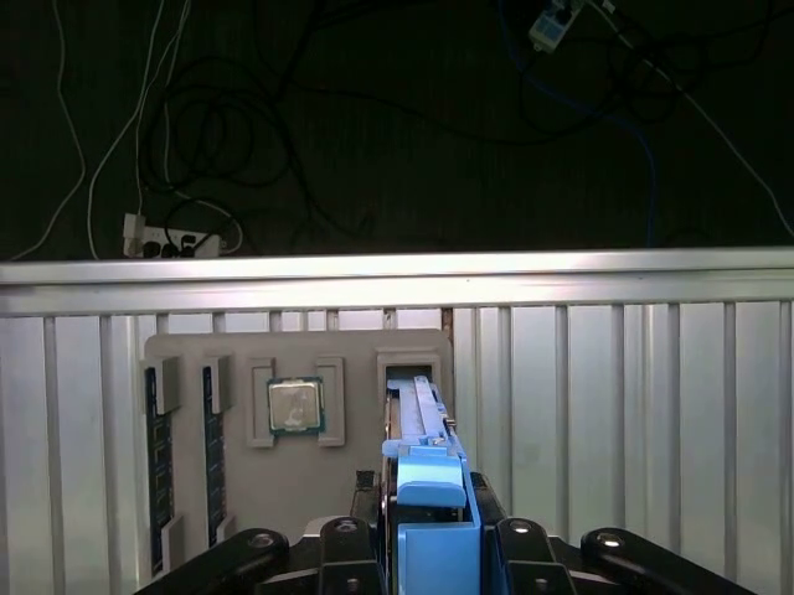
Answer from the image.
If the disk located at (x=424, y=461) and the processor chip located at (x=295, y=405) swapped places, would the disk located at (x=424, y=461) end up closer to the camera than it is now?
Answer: no
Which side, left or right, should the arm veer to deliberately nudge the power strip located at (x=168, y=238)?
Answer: left
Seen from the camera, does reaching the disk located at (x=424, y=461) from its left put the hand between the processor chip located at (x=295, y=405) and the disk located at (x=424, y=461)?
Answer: yes
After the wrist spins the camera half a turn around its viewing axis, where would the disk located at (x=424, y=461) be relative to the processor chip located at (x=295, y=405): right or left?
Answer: left
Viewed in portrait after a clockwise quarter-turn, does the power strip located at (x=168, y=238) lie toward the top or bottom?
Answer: top
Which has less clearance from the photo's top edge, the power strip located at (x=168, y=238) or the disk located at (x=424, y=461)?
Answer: the power strip
